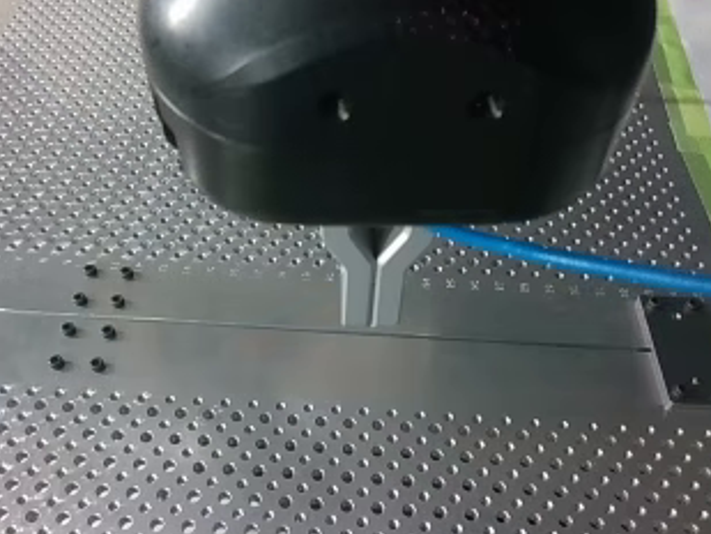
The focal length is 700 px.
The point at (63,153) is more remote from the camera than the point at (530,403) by 15.3 cm.
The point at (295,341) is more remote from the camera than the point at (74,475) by 8.1 cm.
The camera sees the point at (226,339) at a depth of 53.0 cm.
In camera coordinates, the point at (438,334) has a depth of 54.5 cm.
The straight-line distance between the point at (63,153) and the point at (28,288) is 17.0 cm.
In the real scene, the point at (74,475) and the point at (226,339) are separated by 14.3 cm, point to point.
